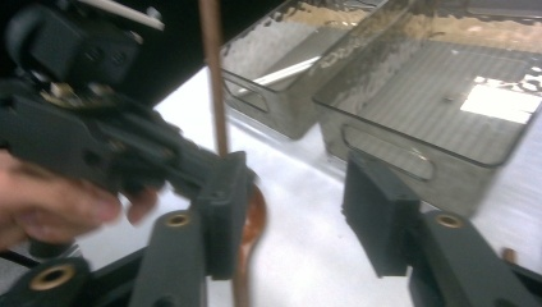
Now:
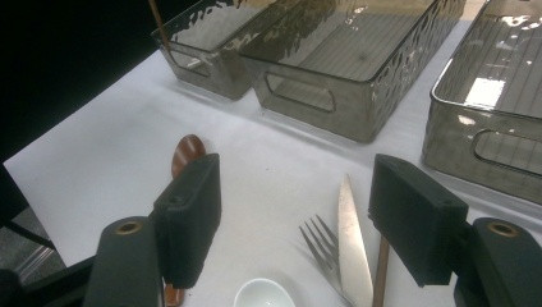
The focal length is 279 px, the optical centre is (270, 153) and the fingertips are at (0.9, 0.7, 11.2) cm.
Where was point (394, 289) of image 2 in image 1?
out of view
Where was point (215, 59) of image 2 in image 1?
[280, 99]
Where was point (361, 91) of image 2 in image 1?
[483, 173]
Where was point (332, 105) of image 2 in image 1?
[432, 175]
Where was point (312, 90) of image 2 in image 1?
[403, 152]
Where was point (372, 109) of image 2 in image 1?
[483, 187]
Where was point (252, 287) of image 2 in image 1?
out of view
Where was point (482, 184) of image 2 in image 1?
out of view
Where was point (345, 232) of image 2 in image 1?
out of view
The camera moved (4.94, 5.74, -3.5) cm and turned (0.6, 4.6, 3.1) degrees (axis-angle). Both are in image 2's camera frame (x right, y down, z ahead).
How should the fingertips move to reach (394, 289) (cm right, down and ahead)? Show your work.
Same point in image 1: out of view, so can't triangulate
Depth ≈ 19.0 cm
Right of the camera = (x - centre x) · depth / focal length = (394 - 270) · 19.0 / 279 = 8.4 cm
Down from the camera = (y - centre y) · depth / focal length = (289 - 153) · 19.0 / 279 = 9.3 cm
From the fingertips = (right, down, depth) - fingertips = (8.4, 9.3, 19.0) - (0.9, 0.7, 11.2) = (7.5, 8.6, 7.8) cm
Between the fingers? no
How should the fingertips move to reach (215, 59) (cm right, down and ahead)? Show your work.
Same point in image 1: (280, 99)
Lens distortion: small
Corrected for the turn = (280, 99) rotated by (-0.6, -4.6, -3.1) degrees = (255, 102)
Parallax in y = 102 - 59 = 43 px
Pixels from centre = 102 - 153 = -51 px
Depth = (focal length · move down - pixels from centre · move ahead) / parallax = (279 · 5.74 - (-51) · (-3.5)) / 43 = (1601.46 - 178.5) / 43 = 1422.96 / 43 = 33.1 cm
Right of the camera = (x - centre x) · depth / focal length = (215 - 270) · 33.1 / 279 = -6.5 cm
Down from the camera = (y - centre y) · depth / focal length = (59 - 153) · 33.1 / 279 = -11.2 cm
From the fingertips = (right, down, depth) - fingertips = (-6.5, -11.2, 33.1) - (0.9, 0.7, 11.2) = (-7.4, -11.9, 21.9) cm
Between the fingers? no
